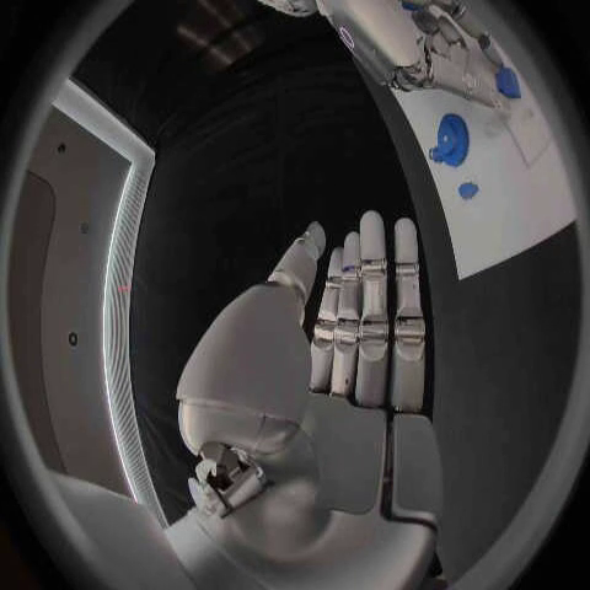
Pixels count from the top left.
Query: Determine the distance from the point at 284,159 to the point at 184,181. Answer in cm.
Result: approx 79.7 centimeters
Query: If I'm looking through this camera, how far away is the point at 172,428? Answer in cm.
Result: Around 61.6 centimeters.
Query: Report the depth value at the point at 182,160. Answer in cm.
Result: That's 102.4 centimeters.
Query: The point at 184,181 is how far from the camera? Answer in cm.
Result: Roughly 93.5 centimeters.
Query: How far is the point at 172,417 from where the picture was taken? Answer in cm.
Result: It's roughly 62.5 centimeters from the lens.
